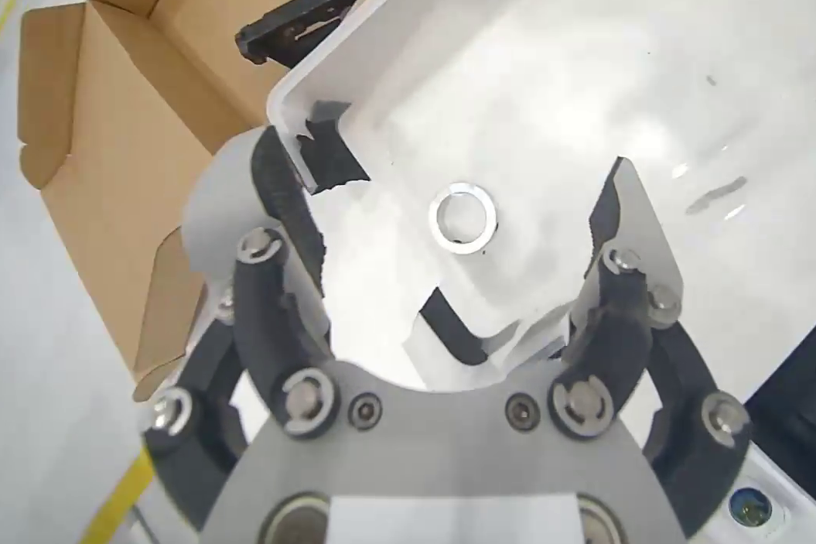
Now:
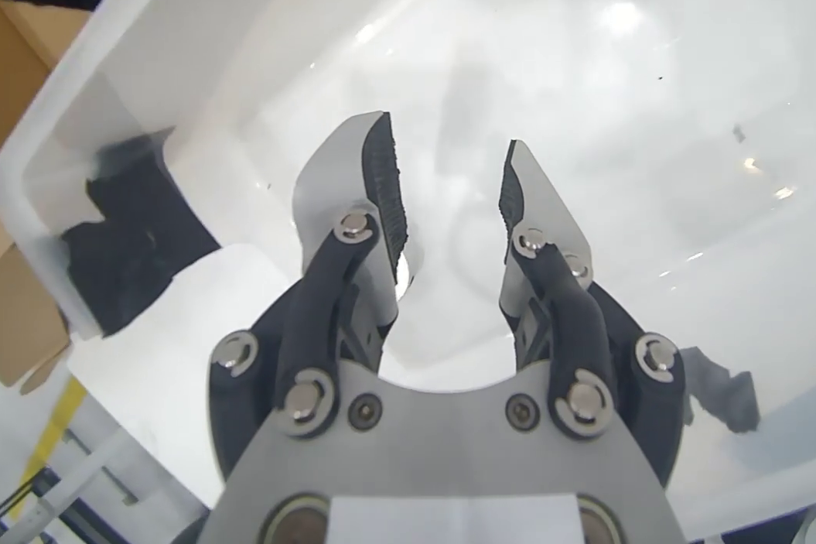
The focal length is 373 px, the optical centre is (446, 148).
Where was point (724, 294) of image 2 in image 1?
[741, 202]
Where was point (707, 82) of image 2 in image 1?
[676, 54]
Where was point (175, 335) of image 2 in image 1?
hidden
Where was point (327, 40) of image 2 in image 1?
[437, 66]
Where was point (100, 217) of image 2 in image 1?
[311, 137]
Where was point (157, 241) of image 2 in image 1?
[339, 160]
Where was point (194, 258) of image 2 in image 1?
[358, 175]
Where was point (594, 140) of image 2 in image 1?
[613, 101]
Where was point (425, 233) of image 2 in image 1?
[504, 187]
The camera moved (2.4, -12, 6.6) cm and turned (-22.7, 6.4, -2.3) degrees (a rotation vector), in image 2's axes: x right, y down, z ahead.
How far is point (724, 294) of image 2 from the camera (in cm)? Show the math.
Match in image 1: (741, 202)
Lens distortion: too large to triangulate
Depth by eye ≈ 16.9 cm
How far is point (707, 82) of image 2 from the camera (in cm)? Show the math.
Match in image 1: (676, 54)
Lens distortion: small
Corrected for the turn = (676, 54) rotated by (22.7, -6.4, 2.3) degrees = (666, -107)
Disparity in y = -107 − 82 = -189 px
Pixels from centre = -107 − 148 = -255 px
Depth = (focal length × move down − pixels from centre × move ahead) / disparity = (373 × (-12) − (-255) × 6.6) / (-189) = (-4476 − (-1683)) / (-189) = -2793 / (-189) = 14.8 cm
